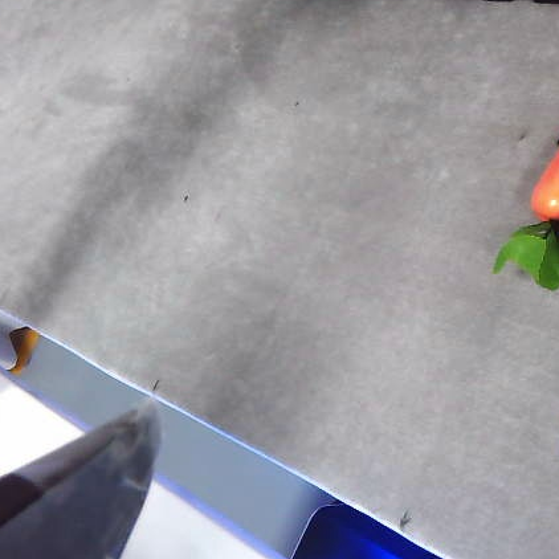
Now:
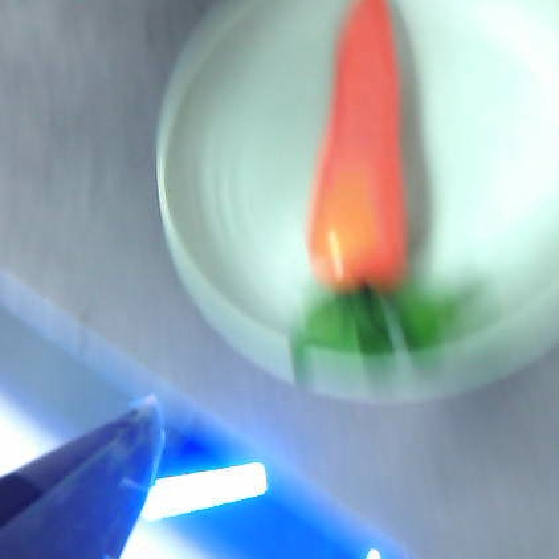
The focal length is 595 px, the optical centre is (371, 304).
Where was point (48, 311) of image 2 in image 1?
[135, 380]
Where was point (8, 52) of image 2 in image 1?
[111, 237]
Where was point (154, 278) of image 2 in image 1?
[194, 344]
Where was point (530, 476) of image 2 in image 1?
[427, 413]
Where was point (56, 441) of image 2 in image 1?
hidden
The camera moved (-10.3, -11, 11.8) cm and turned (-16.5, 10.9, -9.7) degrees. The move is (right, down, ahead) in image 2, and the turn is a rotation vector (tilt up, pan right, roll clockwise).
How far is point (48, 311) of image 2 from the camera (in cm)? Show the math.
Same point in image 1: (135, 380)
Lens distortion: small
With the camera's turn undone = (135, 380) rotated by (16.5, -10.9, 9.7) degrees = (-9, 150)
Disparity in y = 150 - 311 = -161 px
Pixels from centre = 150 - 304 = -154 px
Depth = (focal length × move down - pixels from centre × move ahead) / disparity = (595 × (-11) - (-154) × 11.8) / (-161) = (-6545 - (-1817.2)) / (-161) = -4727.8 / (-161) = 29.4 cm
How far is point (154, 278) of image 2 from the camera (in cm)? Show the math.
Same point in image 1: (194, 344)
Lens distortion: small
With the camera's turn undone = (194, 344) rotated by (16.5, -10.9, 9.7) degrees = (64, 122)
Disparity in y = 122 - 278 = -156 px
Pixels from centre = 122 - 304 = -182 px
Depth = (focal length × move down - pixels from centre × move ahead) / disparity = (595 × (-11) - (-182) × 11.8) / (-156) = (-6545 - (-2147.6)) / (-156) = -4397.4 / (-156) = 28.2 cm
